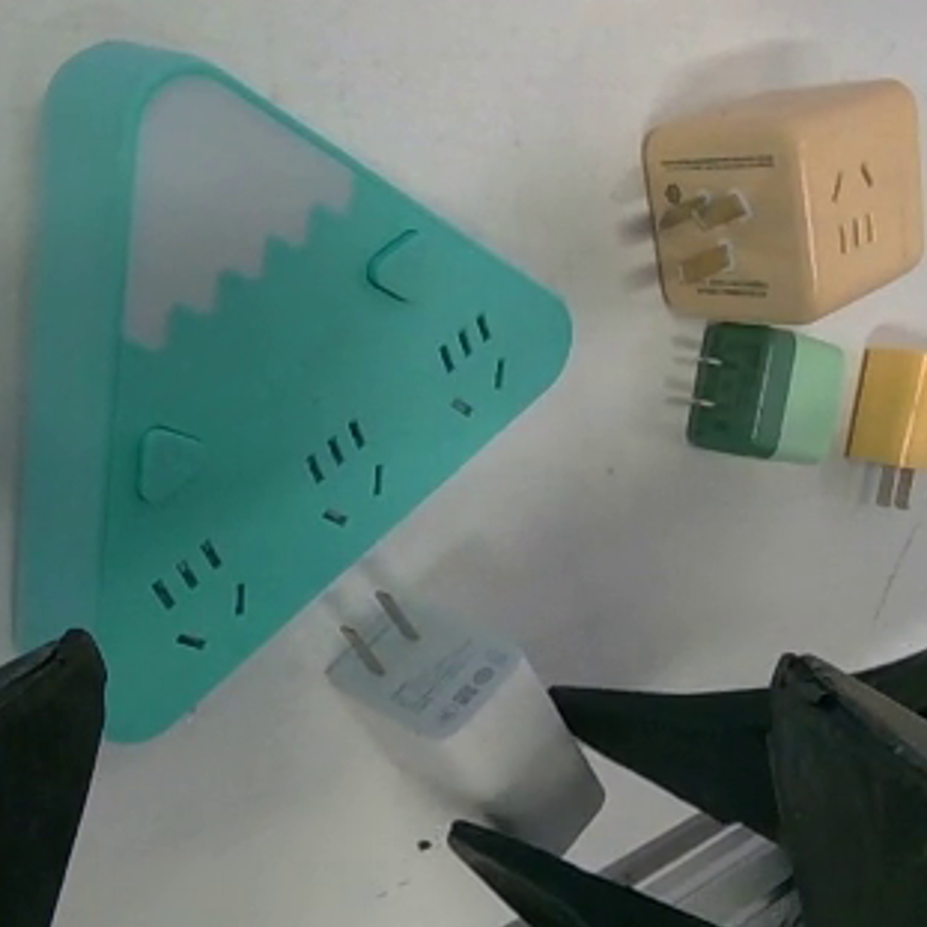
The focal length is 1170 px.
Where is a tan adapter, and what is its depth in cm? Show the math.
Location: (785, 192)
Opposite edges: (654, 224), (920, 192)
Apparent span = √((920 − 654)² + (224 − 192)²) = 268 px
True span ≈ 7.5 cm
Depth = focal length × true span ÷ apparent span = 1170 × 7.5 ÷ 268 = 32.7 cm
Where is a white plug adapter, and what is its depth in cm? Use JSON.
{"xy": [454, 704], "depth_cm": 27.6}
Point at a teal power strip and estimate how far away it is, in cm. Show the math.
Location: (275, 350)
Opposite edges: (39, 222), (368, 551)
Apparent span = √((368 − 39)² + (551 − 222)²) = 465 px
True span ≈ 9.8 cm
Depth = focal length × true span ÷ apparent span = 1170 × 9.8 ÷ 465 = 24.7 cm
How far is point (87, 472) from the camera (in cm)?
21.8
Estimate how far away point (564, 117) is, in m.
0.32
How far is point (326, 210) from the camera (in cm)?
23.0
